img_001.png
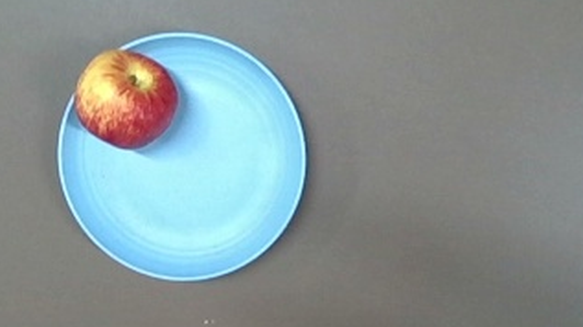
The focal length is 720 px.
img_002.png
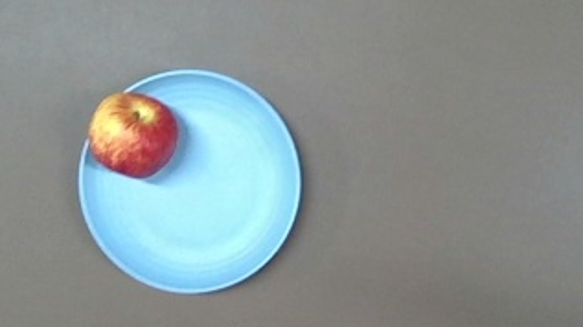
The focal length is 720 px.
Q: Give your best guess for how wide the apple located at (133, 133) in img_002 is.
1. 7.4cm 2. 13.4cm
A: 1.
